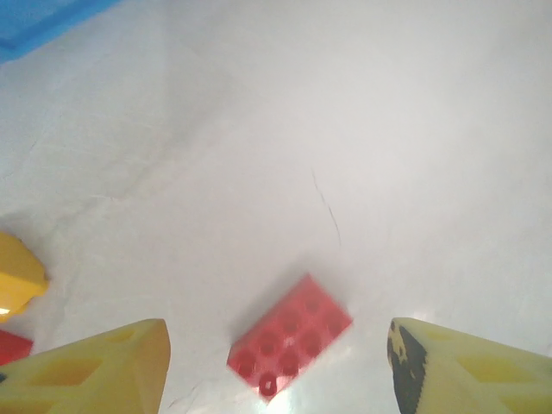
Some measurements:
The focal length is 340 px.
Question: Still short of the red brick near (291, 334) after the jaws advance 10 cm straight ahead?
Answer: no

